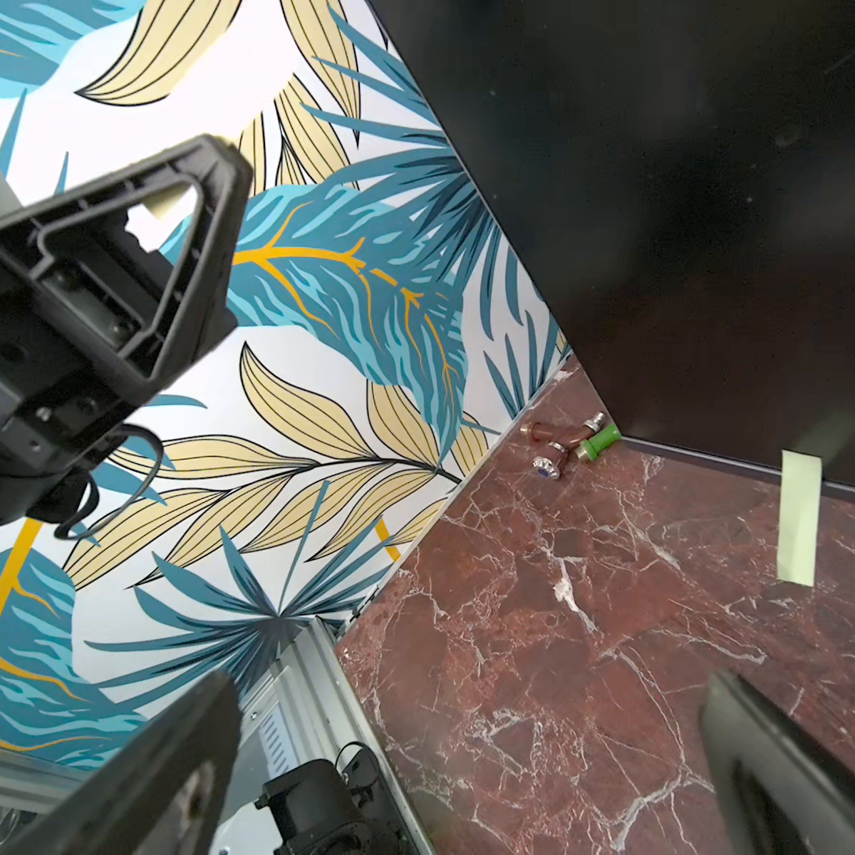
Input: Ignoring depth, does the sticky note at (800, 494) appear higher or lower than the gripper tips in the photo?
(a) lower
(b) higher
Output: b
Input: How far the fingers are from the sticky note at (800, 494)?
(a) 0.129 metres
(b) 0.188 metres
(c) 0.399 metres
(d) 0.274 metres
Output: d
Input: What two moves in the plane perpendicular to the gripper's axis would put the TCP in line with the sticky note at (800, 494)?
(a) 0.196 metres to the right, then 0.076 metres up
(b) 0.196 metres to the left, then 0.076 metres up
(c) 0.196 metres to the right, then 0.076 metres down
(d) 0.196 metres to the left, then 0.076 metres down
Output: c
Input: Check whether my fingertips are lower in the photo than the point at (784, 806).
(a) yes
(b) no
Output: b
